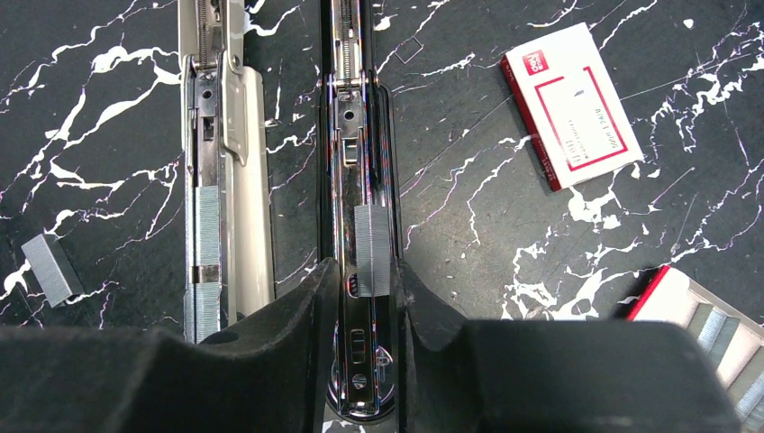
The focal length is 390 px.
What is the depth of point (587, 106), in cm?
17.4
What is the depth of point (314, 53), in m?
0.198
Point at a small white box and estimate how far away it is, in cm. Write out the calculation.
Location: (555, 72)
Edge pixels: (542, 37), (598, 175)
Apparent size = sqrt((598 - 542)^2 + (175 - 37)^2) = 149 px
Physical size ≈ 6.8 cm
Depth = focal length * physical size / apparent size = 390 * 6.8 / 149 = 17.8 cm
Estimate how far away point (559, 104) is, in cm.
17.5
